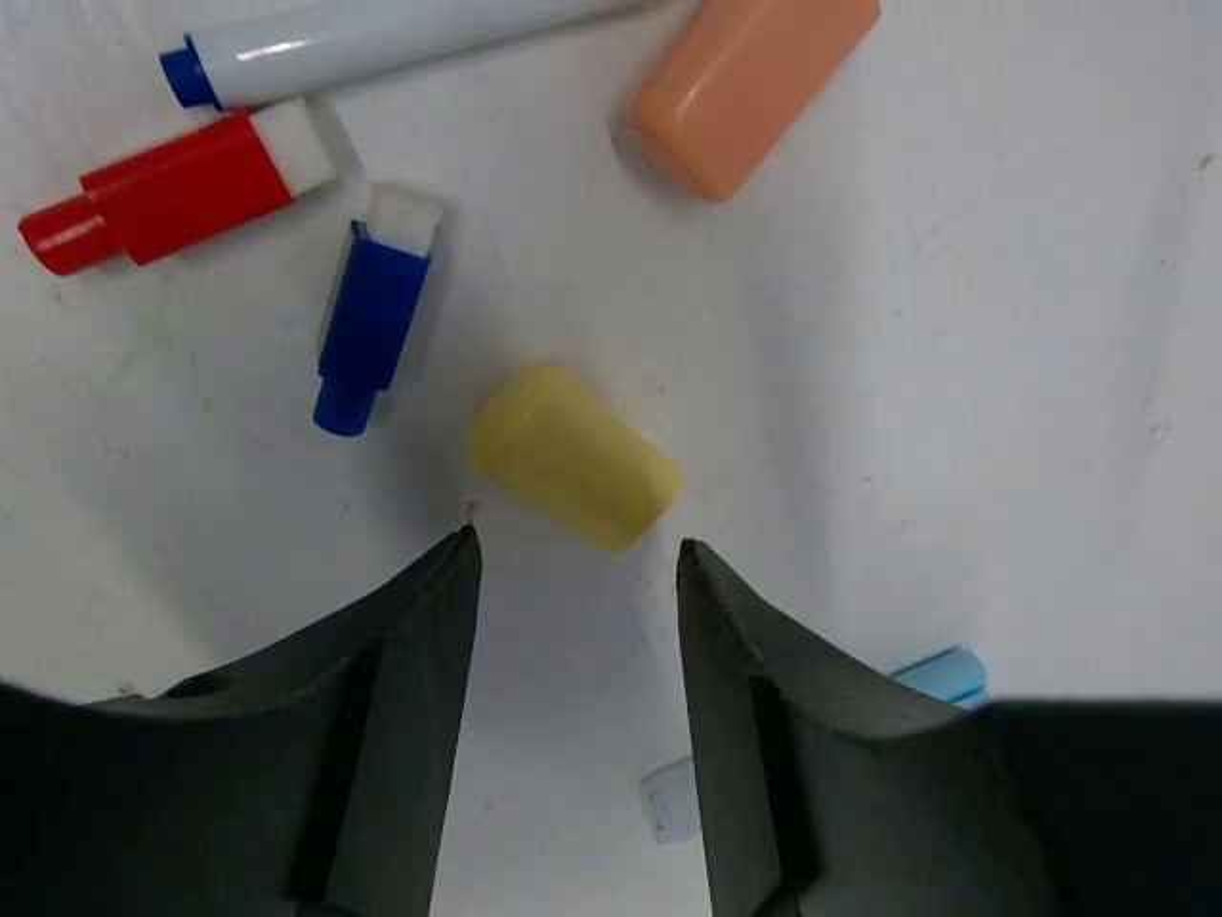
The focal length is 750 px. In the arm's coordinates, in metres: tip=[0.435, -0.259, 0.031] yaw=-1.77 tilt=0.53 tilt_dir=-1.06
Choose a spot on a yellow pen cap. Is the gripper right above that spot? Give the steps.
Yellow pen cap: at (575, 457)
Where the gripper would land: (578, 552)
Offset right in the picture ≈ 0.000 m
Offset up in the picture ≈ 0.022 m
Picture right, in the arm's axes = (cos(yaw), sin(yaw)) = (cos(-1.77), sin(-1.77)) = (-0.198, -0.980)
Picture up, in the arm's axes = (-sin(yaw), cos(yaw)) = (0.980, -0.198)
Move = offset right · picture right + offset up · picture up = 0.000 · (-0.198, -0.980) + 0.022 · (0.980, -0.198) = (0.022, -0.004) m
Target = tip + move = (0.435, -0.259) + (0.022, -0.004) = (0.457, -0.263) m
Distance to move = √(0.022² + (-0.004)²) = 0.022 m
Lined up (within 0.02 m)? 0.022 ≥ 0.02, so no
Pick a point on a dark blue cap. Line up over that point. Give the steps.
Dark blue cap: at (373, 316)
Where the gripper would land: (578, 552)
Offset right in the picture ≈ -0.031 m
Offset up in the picture ≈ 0.051 m
Picture right, in the arm's axes = (cos(yaw), sin(yaw)) = (cos(-1.77), sin(-1.77)) = (-0.198, -0.980)
Picture up, in the arm's axes = (-sin(yaw), cos(yaw)) = (0.980, -0.198)
Move = offset right · picture right + offset up · picture up = -0.031 · (-0.198, -0.980) + 0.051 · (0.980, -0.198) = (0.056, 0.020) m
Target = tip + move = (0.435, -0.259) + (0.056, 0.020) = (0.491, -0.239) m
Distance to move = √(0.056² + 0.020²) = 0.059 m
Lined up before the move (within 0.02 m)? 0.059 ≥ 0.02, so no
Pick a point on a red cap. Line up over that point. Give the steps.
Red cap: at (174, 188)
Where the gripper would land: (578, 552)
Offset right in the picture ≈ -0.054 m
Offset up in the picture ≈ 0.072 m
Picture right, in the arm's axes = (cos(yaw), sin(yaw)) = (cos(-1.77), sin(-1.77)) = (-0.198, -0.980)
Picture up, in the arm's axes = (-sin(yaw), cos(yaw)) = (0.980, -0.198)
Move = offset right · picture right + offset up · picture up = -0.054 · (-0.198, -0.980) + 0.072 · (0.980, -0.198) = (0.081, 0.039) m
Target = tip + move = (0.435, -0.259) + (0.081, 0.039) = (0.516, -0.220) m
Distance to move = √(0.081² + 0.039²) = 0.090 m
Lined up before the move (within 0.02 m)? 0.090 ≥ 0.02, so no
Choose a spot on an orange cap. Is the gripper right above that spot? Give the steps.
Orange cap: at (755, 86)
Where the gripper would land: (578, 552)
Offset right in the picture ≈ 0.029 m
Offset up in the picture ≈ 0.082 m
Picture right, in the arm's axes = (cos(yaw), sin(yaw)) = (cos(-1.77), sin(-1.77)) = (-0.198, -0.980)
Picture up, in the arm's axes = (-sin(yaw), cos(yaw)) = (0.980, -0.198)
Move = offset right · picture right + offset up · picture up = 0.029 · (-0.198, -0.980) + 0.082 · (0.980, -0.198) = (0.075, -0.045) m
Target = tip + move = (0.435, -0.259) + (0.075, -0.045) = (0.510, -0.304) m
Distance to move = √(0.075² + (-0.045)²) = 0.087 m
Lined up (within 0.02 m)? 0.087 ≥ 0.02, so no
